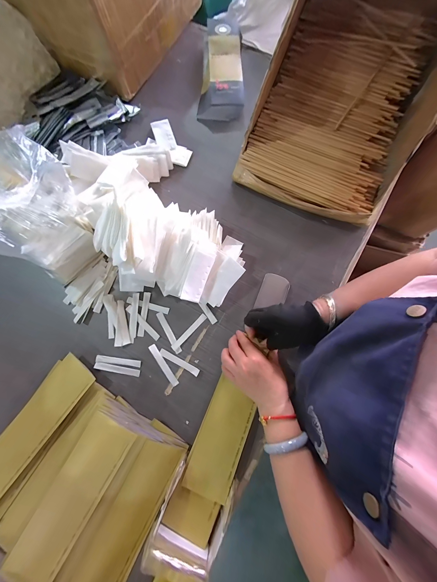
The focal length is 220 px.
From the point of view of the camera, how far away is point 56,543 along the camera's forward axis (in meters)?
0.336

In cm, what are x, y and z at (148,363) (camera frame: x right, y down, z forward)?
(-14.0, 14.6, 43.2)

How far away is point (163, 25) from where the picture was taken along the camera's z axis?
52.9 centimetres

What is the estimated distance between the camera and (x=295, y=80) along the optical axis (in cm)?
48.8

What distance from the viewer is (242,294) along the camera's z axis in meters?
0.455

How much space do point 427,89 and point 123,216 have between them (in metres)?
0.606

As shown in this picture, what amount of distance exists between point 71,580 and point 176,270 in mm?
524

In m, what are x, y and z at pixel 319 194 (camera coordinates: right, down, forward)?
(0.206, -0.198, 0.441)

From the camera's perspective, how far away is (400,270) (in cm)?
32.4

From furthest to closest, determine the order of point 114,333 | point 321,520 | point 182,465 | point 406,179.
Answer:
1. point 406,179
2. point 114,333
3. point 182,465
4. point 321,520

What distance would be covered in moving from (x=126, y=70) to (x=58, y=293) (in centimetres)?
53.6

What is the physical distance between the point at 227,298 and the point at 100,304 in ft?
0.875

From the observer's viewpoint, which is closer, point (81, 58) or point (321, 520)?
point (321, 520)

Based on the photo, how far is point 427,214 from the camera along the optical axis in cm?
64.5

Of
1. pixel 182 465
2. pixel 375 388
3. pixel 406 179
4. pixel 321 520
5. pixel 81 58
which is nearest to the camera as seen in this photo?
pixel 375 388

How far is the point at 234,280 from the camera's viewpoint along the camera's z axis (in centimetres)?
42.0

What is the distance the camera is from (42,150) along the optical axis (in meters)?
0.353

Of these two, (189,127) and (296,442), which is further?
(189,127)

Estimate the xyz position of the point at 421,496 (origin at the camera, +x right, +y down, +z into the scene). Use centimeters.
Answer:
(15.0, 15.1, 15.9)

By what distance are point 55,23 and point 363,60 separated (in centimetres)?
64.1

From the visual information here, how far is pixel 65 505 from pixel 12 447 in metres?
0.150

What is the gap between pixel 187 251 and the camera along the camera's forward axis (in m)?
0.379

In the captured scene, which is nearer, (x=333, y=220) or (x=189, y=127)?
(x=333, y=220)
